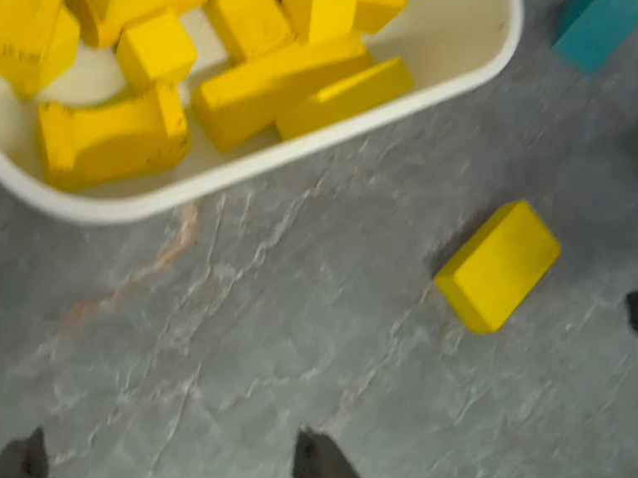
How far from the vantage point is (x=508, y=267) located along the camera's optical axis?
308mm

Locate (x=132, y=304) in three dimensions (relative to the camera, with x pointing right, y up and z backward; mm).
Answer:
(-79, -27, -232)

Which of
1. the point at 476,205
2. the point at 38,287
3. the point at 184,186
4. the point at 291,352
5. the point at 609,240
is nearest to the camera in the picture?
the point at 184,186

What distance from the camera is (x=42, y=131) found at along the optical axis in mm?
209

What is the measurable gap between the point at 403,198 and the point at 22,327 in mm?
192

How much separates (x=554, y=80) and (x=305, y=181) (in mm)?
178

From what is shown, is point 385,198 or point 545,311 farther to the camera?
point 545,311

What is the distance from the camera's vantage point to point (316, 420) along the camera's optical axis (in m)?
0.263

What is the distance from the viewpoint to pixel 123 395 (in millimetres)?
225

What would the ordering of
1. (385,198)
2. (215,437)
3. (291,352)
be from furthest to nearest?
(385,198) → (291,352) → (215,437)

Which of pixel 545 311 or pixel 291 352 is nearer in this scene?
pixel 291 352

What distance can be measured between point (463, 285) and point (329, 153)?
8.2cm

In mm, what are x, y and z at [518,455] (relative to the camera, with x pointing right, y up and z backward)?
(83, -90, -309)

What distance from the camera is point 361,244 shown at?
0.290 meters

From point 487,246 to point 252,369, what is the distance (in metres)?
0.127

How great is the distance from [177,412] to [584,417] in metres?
0.202

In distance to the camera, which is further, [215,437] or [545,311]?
[545,311]

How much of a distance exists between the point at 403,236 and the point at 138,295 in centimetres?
13.6

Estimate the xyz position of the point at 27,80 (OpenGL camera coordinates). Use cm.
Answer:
(-11.6, 5.9, -20.2)

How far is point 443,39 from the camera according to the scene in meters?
0.292

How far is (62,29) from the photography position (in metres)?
0.203

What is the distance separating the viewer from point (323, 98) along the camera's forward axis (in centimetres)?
24.3

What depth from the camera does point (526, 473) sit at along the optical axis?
309mm
